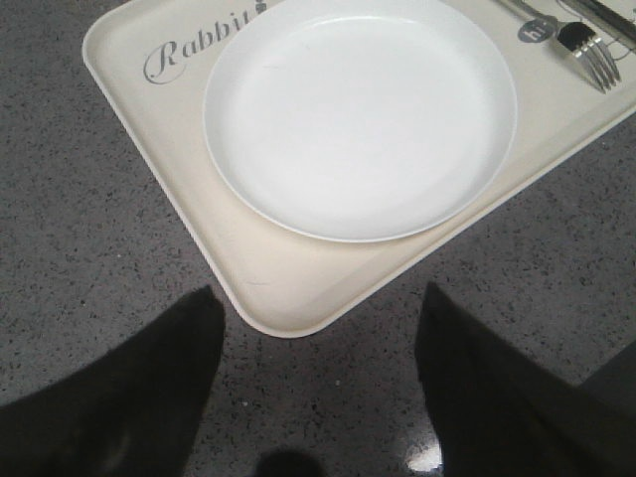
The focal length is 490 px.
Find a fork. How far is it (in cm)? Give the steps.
Pixel: (574, 35)
Edges: (561, 43), (581, 22)
Span in the image = sqrt((581 - 561)^2 + (43 - 22)^2) = 29 px
Physical span ≈ 1.9 cm
Depth = focal length * physical span / span in the image = 490 * 1.9 / 29 = 32.1 cm
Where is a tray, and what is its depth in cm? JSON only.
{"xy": [151, 52], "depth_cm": 34.0}
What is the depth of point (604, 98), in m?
0.298
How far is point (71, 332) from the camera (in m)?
0.262
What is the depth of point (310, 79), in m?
0.320
